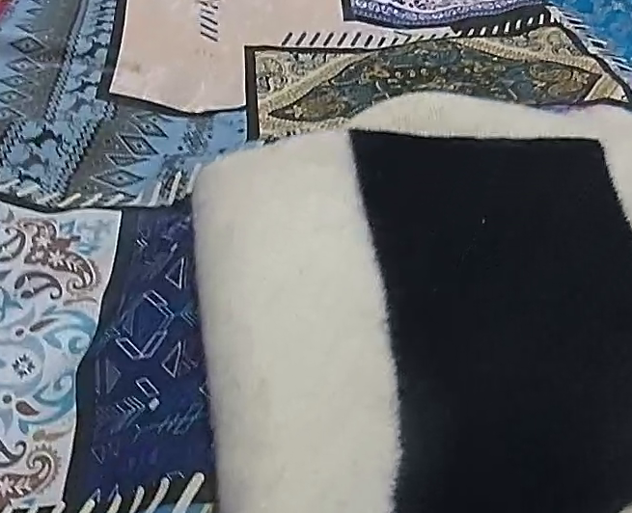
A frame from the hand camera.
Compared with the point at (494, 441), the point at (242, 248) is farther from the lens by 3.3cm.
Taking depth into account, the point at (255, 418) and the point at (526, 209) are 11.6cm apart.
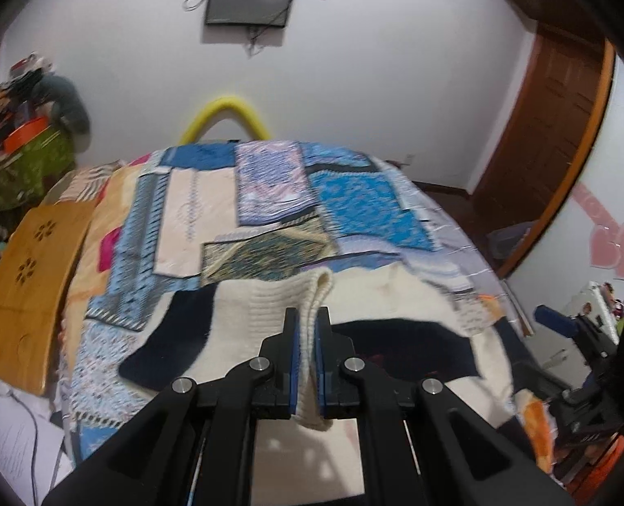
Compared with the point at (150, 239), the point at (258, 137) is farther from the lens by 89.3cm.
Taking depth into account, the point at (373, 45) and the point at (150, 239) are 146.2cm apart.
